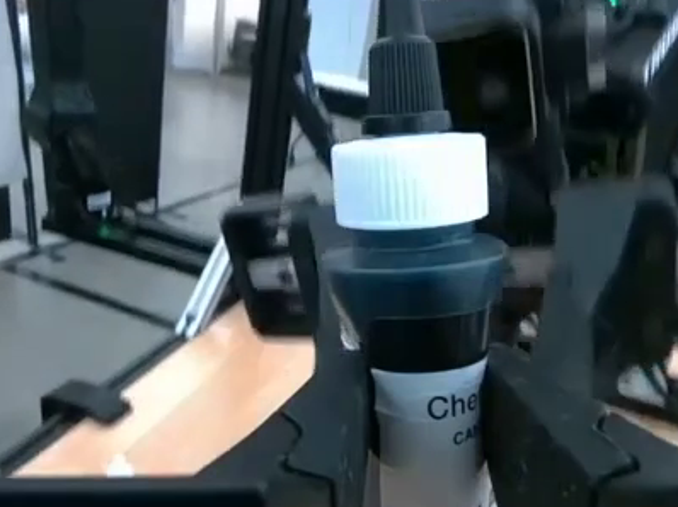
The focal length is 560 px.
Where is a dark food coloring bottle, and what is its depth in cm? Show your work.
Position in the image: (418, 269)
Endpoints: (329, 278), (500, 277)
Span in the image = sqrt((500 - 329)^2 + (278 - 277)^2) = 171 px
Actual span: about 2.8 cm
Depth = focal length * actual span / span in the image = 560 * 2.8 / 171 = 9.2 cm
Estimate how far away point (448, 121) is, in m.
0.09
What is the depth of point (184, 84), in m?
4.11
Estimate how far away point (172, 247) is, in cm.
64.9
